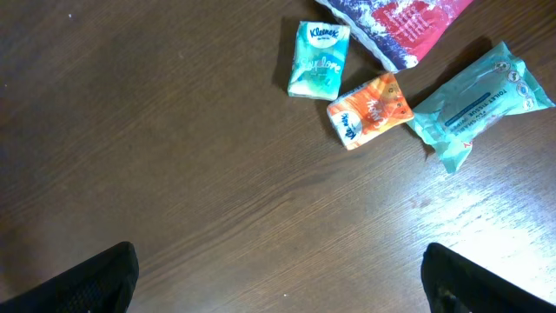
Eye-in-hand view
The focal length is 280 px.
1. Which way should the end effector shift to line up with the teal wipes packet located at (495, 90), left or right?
right
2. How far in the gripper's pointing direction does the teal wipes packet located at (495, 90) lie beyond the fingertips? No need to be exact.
8 in
